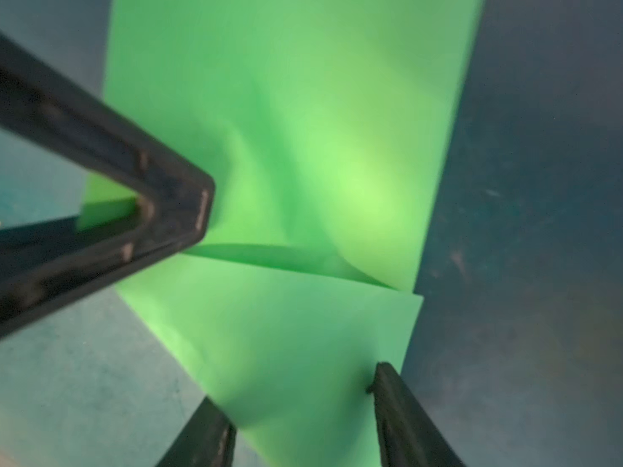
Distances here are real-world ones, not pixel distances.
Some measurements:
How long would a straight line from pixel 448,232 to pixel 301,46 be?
7.5 cm

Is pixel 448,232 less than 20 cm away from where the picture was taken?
Yes

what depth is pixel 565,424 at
10.8 cm

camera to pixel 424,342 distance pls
10.7 cm

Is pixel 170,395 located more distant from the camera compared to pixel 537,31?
Yes

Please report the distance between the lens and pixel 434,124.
9.2 cm

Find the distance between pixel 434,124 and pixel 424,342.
7.2 cm

